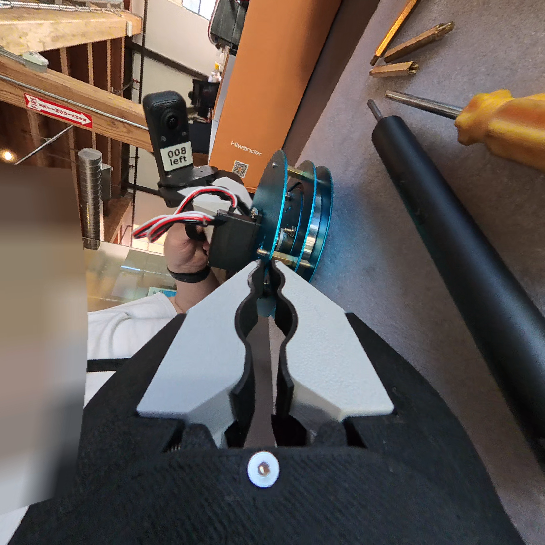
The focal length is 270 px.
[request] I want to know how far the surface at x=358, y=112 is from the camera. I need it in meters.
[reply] 0.195 m
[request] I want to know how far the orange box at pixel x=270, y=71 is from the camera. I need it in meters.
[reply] 0.306 m
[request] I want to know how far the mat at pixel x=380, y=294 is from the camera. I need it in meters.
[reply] 0.134 m
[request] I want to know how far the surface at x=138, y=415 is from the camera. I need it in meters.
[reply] 0.062 m
